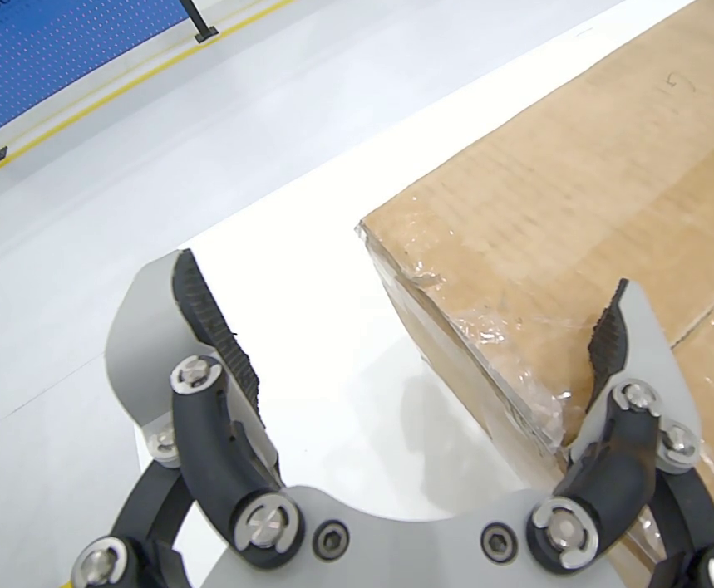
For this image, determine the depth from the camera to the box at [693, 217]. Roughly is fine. 0.13 metres
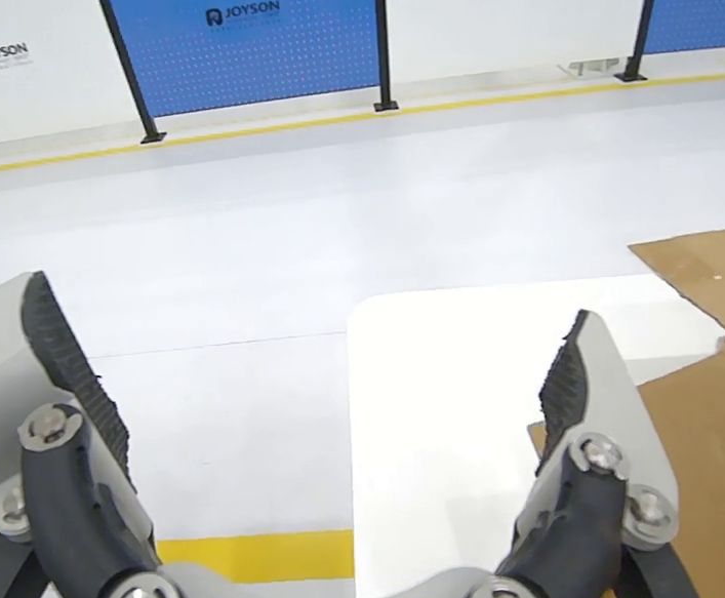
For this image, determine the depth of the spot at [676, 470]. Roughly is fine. 0.25 metres
